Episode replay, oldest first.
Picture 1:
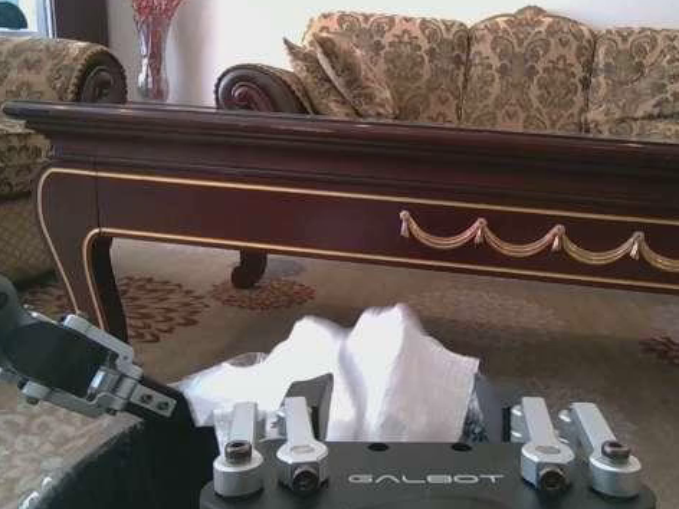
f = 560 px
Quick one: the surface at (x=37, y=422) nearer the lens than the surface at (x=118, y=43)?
Yes
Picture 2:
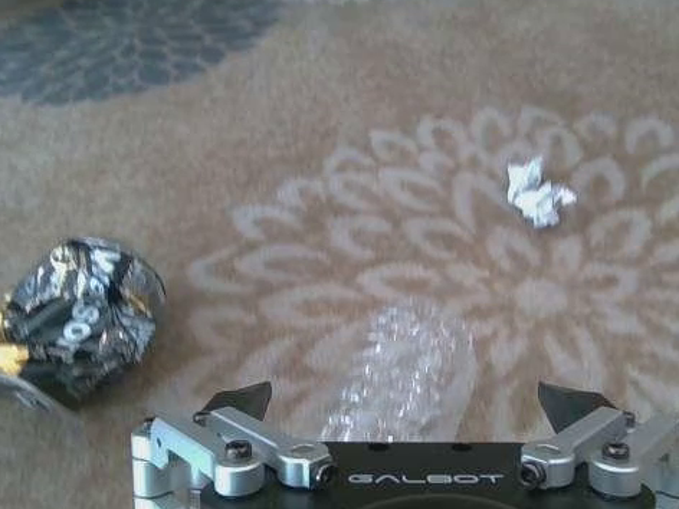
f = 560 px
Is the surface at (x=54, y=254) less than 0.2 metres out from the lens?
No
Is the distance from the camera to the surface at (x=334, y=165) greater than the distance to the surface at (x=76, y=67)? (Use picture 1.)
No
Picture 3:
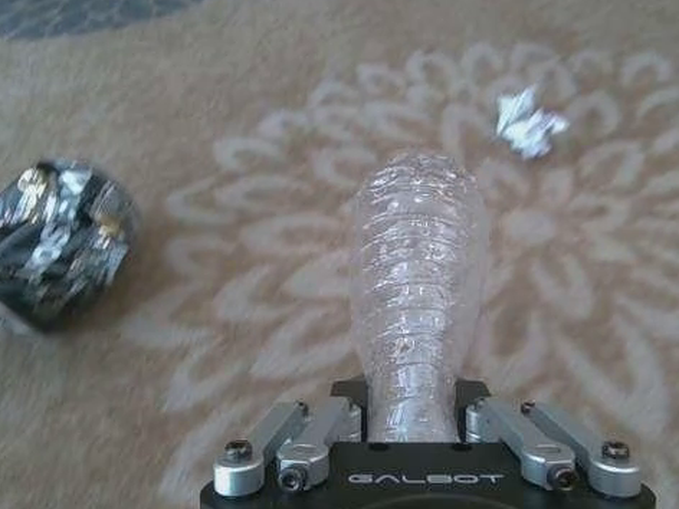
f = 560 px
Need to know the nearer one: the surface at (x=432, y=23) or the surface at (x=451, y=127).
The surface at (x=451, y=127) is nearer the lens.
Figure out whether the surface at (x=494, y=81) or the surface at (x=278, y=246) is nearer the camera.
I'd say the surface at (x=278, y=246).
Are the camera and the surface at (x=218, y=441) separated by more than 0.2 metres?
Yes
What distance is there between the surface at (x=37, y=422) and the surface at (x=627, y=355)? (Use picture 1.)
My estimate is 1.24 metres.
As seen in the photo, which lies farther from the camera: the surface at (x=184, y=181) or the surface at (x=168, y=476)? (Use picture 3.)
the surface at (x=184, y=181)
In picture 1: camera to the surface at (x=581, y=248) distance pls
The surface at (x=581, y=248) sits about 0.78 metres away.
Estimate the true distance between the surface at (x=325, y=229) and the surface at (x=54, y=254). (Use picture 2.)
Just about 0.17 metres.
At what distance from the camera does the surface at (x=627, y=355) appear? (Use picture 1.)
1.30 metres.
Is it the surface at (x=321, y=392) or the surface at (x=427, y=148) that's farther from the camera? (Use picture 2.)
Looks like the surface at (x=427, y=148).
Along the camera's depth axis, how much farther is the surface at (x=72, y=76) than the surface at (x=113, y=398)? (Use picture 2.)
About 0.32 metres.
